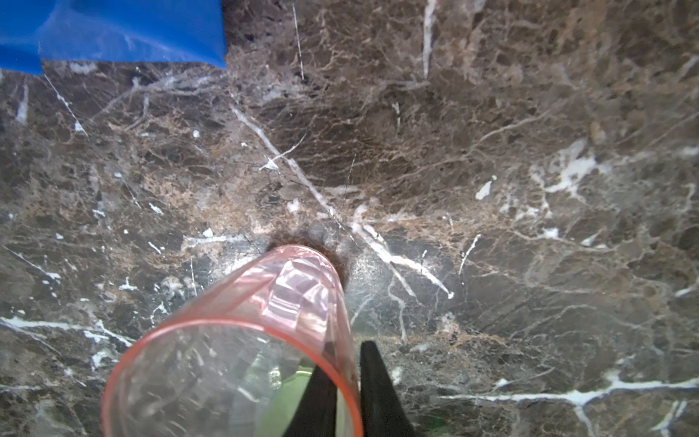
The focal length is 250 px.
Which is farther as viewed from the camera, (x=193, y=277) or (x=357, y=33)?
(x=193, y=277)

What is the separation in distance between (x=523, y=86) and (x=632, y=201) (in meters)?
0.090

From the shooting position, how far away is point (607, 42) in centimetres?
11.7

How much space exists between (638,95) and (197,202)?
0.249m

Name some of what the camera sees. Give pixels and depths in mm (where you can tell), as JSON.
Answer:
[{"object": "pink cup", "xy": [264, 322]}, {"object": "marble table", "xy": [491, 150], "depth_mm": 135}]

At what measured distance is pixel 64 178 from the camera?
157mm

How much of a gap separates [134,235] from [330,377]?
171 mm

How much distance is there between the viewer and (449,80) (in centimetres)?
12.6

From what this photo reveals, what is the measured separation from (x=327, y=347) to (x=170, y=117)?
0.148 meters

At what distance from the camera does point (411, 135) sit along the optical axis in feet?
0.445

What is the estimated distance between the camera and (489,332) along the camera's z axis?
169 mm

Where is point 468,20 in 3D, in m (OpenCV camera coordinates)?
(0.058, -0.089, 0.118)

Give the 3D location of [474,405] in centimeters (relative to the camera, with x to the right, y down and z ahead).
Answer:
(9.7, 13.8, 19.0)

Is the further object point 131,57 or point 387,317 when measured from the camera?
point 387,317

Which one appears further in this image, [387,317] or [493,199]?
[387,317]

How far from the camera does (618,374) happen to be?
6.78 inches

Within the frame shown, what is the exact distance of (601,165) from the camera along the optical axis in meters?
0.133

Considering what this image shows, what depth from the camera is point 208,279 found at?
17.3 cm
